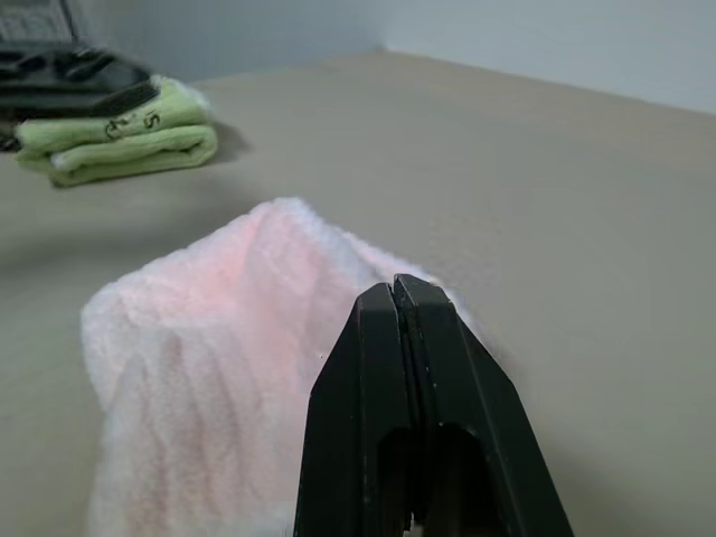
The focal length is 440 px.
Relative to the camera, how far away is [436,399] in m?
0.061

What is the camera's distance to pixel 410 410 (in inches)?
2.44

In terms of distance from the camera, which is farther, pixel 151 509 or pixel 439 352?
pixel 151 509

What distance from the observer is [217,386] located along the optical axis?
0.501 feet

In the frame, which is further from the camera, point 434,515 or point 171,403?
point 171,403

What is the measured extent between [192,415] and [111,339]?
5.8 centimetres

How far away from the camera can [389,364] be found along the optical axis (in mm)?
67

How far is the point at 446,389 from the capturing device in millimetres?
63

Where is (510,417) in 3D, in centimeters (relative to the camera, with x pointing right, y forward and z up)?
(2.2, 6.2, -2.1)

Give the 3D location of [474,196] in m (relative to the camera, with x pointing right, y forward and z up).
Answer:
(0.090, 0.327, 0.052)

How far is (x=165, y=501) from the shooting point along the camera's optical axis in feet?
0.401

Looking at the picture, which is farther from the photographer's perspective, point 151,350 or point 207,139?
point 207,139

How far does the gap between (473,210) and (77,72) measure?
0.241 m

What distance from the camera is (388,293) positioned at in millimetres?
87

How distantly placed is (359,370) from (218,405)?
0.096 meters

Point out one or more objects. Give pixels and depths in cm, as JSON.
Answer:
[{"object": "pink towel", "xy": [213, 337], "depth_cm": 17.2}]

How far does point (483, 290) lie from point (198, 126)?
0.299 meters

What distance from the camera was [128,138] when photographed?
1.242 ft
